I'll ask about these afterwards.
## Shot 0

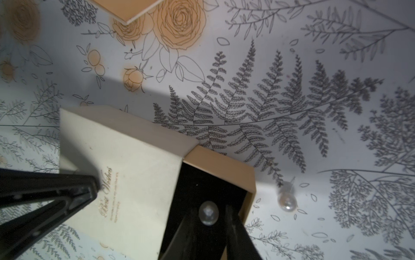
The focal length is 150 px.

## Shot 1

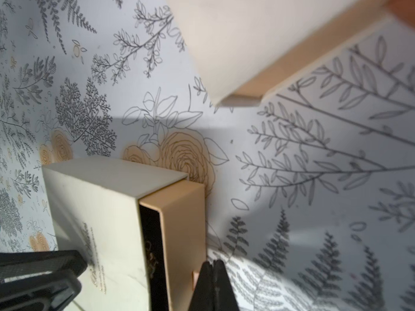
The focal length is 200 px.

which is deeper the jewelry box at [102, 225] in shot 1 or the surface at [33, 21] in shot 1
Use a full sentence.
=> For the jewelry box at [102, 225] in shot 1 versus the surface at [33, 21] in shot 1, the deeper object is the surface at [33, 21] in shot 1.
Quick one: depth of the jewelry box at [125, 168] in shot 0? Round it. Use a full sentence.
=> The jewelry box at [125, 168] in shot 0 appears at a camera distance of 0.10 m.
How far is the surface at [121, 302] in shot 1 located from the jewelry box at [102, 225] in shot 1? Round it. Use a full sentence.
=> A straight line from the surface at [121, 302] in shot 1 to the jewelry box at [102, 225] in shot 1 would be 0.04 m long.
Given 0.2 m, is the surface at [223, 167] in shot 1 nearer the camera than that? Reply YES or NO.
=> YES
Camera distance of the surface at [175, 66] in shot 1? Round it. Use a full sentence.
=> The camera sees the surface at [175, 66] in shot 1 at a depth of 0.10 m.
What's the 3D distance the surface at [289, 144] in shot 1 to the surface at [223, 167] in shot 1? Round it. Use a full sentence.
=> The estimated distance from the surface at [223, 167] in shot 1 to the surface at [289, 144] in shot 1 is 0.03 m.
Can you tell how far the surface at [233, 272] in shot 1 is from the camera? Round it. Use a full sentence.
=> Along the camera's viewing axis, the surface at [233, 272] in shot 1 is 0.10 m out.
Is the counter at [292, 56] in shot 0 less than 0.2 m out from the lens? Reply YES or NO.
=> YES
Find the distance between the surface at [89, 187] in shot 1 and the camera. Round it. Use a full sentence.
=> The distance from the camera to the surface at [89, 187] in shot 1 is 0.10 m.
